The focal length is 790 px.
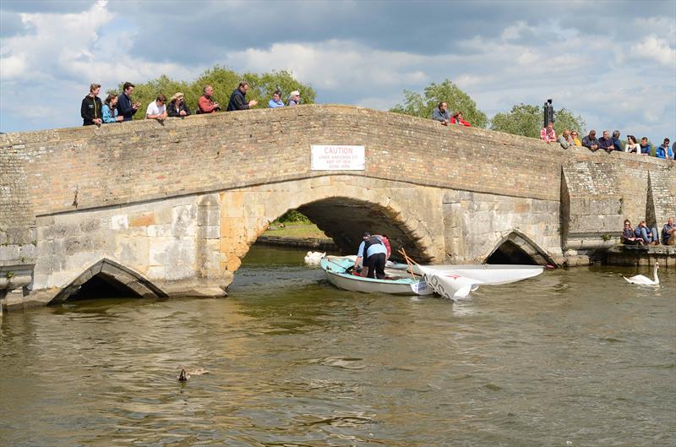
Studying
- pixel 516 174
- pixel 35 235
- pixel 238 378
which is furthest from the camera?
pixel 516 174

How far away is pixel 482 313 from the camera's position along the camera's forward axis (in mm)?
14219

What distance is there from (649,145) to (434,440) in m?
18.7

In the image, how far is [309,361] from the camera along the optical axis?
412 inches

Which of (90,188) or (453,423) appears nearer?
(453,423)

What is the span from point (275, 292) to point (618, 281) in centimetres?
792

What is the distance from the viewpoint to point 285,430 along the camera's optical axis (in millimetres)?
7590

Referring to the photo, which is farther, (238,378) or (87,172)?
(87,172)

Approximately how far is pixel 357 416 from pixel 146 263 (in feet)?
25.0

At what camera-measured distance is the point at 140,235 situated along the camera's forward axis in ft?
47.5

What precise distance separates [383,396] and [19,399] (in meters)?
3.92

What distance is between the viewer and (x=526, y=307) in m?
14.9

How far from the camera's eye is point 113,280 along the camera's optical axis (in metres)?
15.2

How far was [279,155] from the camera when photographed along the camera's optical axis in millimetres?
15641

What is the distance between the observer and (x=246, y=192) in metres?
15.4

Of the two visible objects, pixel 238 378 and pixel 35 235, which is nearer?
pixel 238 378

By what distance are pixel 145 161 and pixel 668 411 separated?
9708mm

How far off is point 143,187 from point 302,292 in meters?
4.42

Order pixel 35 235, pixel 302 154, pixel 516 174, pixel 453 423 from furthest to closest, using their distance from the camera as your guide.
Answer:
pixel 516 174, pixel 302 154, pixel 35 235, pixel 453 423

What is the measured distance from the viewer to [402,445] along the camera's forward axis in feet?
23.7

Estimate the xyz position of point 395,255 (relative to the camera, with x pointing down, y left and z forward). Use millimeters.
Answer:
(801, -1422, 19781)

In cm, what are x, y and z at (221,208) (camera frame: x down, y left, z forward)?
(-29, 223, 1523)

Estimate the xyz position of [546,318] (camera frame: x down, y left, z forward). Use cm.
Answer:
(165, -363, 1381)
